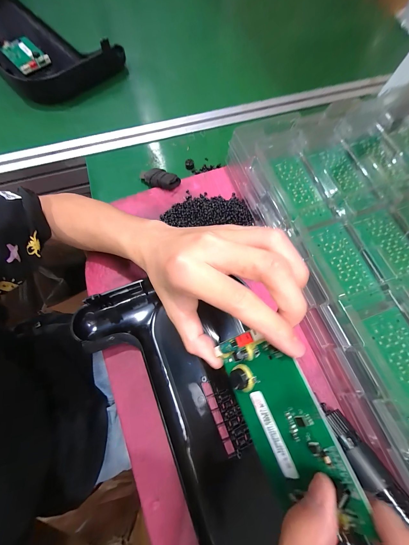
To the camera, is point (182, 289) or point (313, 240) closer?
point (182, 289)

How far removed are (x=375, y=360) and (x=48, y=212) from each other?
16.66 inches

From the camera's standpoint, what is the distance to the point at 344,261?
0.883 feet

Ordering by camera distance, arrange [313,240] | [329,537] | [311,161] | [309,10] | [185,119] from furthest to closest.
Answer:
[309,10]
[185,119]
[311,161]
[313,240]
[329,537]

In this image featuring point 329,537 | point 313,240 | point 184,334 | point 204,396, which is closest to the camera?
point 329,537

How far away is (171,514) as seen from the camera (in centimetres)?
20.0

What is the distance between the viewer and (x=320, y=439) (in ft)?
0.372

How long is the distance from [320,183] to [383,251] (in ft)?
0.385

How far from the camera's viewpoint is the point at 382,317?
0.245m

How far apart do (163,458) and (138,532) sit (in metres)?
0.466

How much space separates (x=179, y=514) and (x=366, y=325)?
28.0 cm

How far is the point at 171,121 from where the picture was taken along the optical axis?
0.403 m

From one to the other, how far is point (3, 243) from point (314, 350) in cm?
39.0

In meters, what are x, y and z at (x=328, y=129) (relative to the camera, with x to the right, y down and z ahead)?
(0.173, -0.201, 0.329)

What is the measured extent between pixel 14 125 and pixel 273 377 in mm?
1350

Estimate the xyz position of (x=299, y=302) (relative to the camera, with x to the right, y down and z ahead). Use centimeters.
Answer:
(5.2, 1.8, 12.2)

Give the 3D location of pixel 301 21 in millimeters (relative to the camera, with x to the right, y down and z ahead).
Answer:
(354, -939, 885)

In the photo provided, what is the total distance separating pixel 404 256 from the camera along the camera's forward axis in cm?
27.6

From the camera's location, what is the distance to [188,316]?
16.3cm

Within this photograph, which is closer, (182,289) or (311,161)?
(182,289)

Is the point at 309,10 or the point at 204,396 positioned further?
the point at 309,10

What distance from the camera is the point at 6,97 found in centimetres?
80.7

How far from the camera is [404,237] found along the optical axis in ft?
0.941
